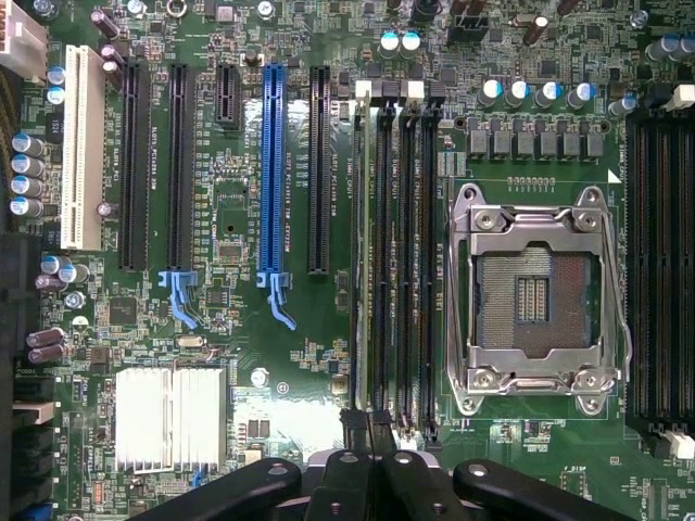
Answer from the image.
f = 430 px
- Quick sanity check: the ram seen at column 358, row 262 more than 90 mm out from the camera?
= Yes.
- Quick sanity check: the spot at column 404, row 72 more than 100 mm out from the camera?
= Yes.
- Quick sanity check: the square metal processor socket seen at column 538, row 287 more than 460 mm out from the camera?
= No.
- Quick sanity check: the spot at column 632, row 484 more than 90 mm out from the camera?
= Yes.
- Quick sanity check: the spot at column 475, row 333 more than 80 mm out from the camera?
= Yes.
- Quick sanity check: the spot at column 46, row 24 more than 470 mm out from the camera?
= No.
